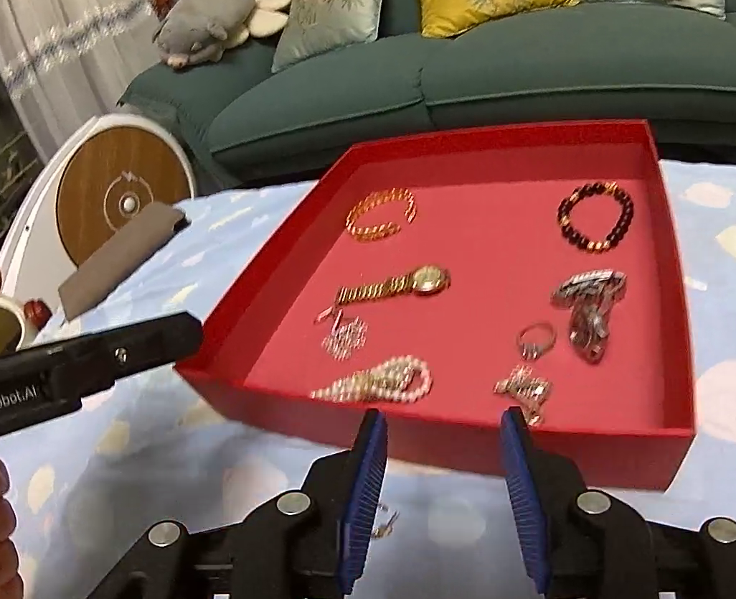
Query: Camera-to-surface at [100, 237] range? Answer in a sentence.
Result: The surface at [100, 237] is at a depth of 101.7 centimetres.
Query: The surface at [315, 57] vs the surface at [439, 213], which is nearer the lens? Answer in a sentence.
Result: Out of the surface at [315, 57] and the surface at [439, 213], closest to the camera is the surface at [439, 213].
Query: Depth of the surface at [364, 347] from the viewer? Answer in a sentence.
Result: The estimated depth of the surface at [364, 347] from the camera is 25.2 centimetres.
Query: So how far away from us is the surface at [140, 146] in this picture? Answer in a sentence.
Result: The depth of the surface at [140, 146] is 108.3 centimetres.
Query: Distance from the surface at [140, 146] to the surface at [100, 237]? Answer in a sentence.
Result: From the surface at [100, 237] to the surface at [140, 146] it is 27.8 centimetres.
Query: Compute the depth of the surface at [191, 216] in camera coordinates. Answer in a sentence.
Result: As far as I can tell, the surface at [191, 216] is 54.3 centimetres from the camera.
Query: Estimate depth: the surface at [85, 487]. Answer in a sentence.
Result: The surface at [85, 487] appears at a camera distance of 25.1 centimetres.
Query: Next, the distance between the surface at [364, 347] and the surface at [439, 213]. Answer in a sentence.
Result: The surface at [364, 347] and the surface at [439, 213] sit about 13.1 centimetres from each other.
